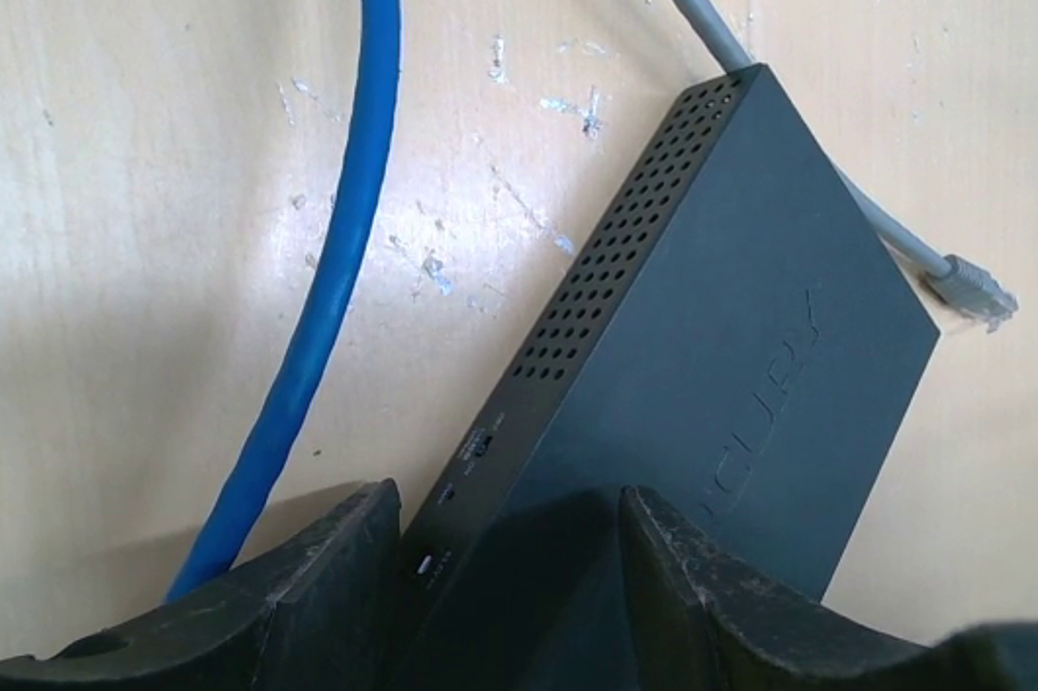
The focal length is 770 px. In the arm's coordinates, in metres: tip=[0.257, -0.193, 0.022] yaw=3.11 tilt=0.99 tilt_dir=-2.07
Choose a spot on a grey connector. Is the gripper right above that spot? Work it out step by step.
Grey connector: pixel (968, 288)
Spot straight below the gripper: (510, 499)
Error right in the picture ≈ 0.179 m
Error up in the picture ≈ 0.052 m
Picture right, in the arm's axes = (cos(yaw), sin(yaw)) = (cos(3.11), sin(3.11)) = (-1.000, 0.032)
Picture up, in the arm's axes = (-sin(yaw), cos(yaw)) = (-0.032, -1.000)
Move = error right × picture right + error up × picture up = 0.179 × (-1.000, 0.032) + 0.052 × (-0.032, -1.000) = (-0.181, -0.046) m
New position = tip + move = (0.257, -0.193) + (-0.181, -0.046) = (0.076, -0.239) m
Distance to move = √((-0.181)² + (-0.046)²) = 0.187 m
Lined up (within 0.02 m)? 0.187 ≥ 0.02, so no
